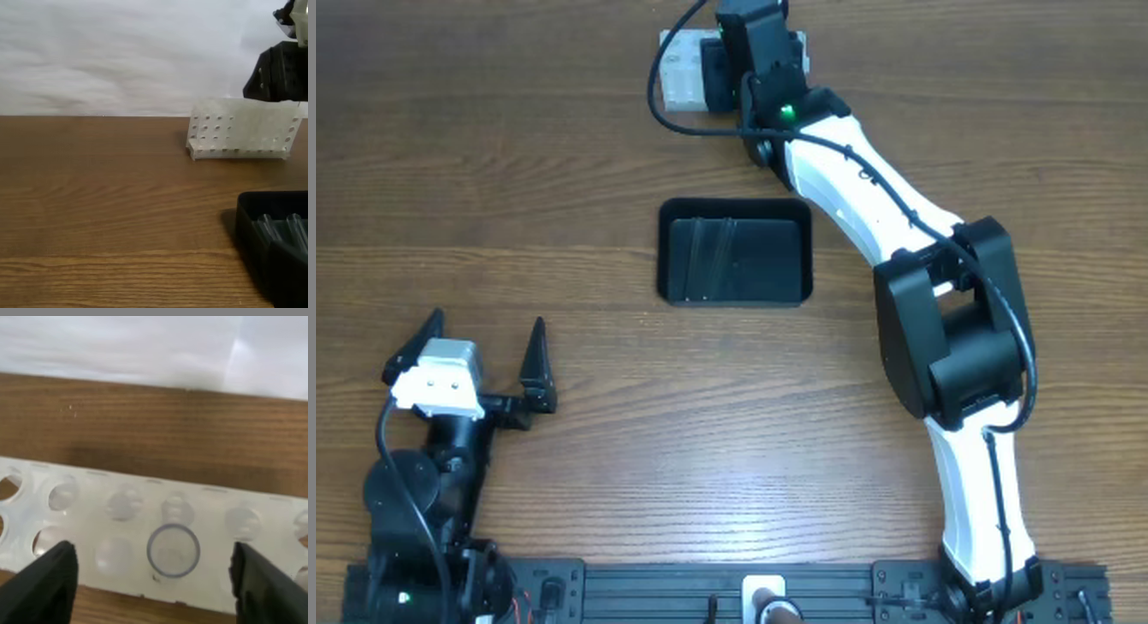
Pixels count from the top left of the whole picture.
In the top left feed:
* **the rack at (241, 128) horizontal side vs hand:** right
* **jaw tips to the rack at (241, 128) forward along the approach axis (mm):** 378
